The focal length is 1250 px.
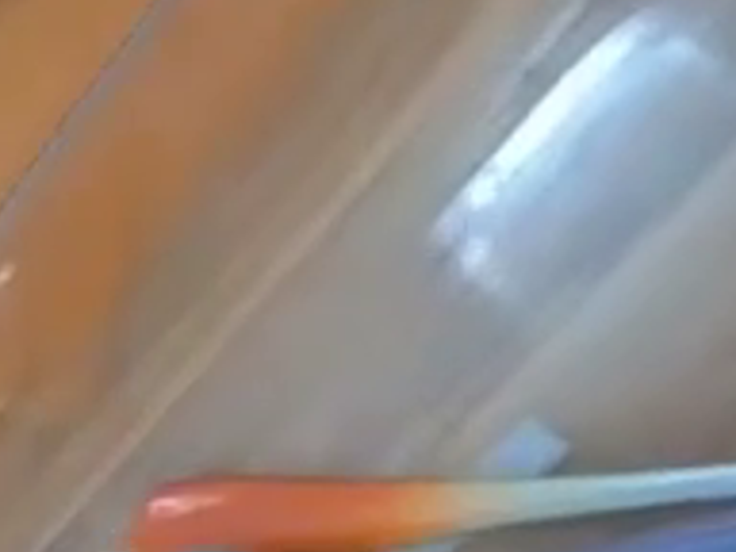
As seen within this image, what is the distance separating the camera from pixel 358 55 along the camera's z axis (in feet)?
0.796

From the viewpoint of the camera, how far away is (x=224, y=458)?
245 mm

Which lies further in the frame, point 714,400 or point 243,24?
point 243,24

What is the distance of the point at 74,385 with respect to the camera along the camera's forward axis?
0.839ft

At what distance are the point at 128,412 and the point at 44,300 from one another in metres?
0.031

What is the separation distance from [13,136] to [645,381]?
13.8cm

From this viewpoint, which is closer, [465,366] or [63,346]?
[465,366]

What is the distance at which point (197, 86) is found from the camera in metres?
0.252

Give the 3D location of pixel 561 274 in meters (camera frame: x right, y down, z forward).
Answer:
(0.032, 0.000, 0.229)

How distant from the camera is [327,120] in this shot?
0.244 meters

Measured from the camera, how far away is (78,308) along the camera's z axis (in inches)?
10.10

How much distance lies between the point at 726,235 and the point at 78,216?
0.124 metres

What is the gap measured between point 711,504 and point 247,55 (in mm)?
118

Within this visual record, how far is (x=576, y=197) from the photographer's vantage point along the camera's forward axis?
0.753ft

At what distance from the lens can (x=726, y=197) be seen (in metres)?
0.223

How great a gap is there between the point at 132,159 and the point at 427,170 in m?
0.061

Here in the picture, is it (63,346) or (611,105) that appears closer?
(611,105)

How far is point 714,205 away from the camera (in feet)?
0.731

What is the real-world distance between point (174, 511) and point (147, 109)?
0.269ft

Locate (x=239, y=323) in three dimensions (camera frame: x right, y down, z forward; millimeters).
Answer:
(-26, 9, 246)

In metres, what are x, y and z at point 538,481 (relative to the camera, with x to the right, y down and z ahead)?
(0.029, 0.036, 0.223)
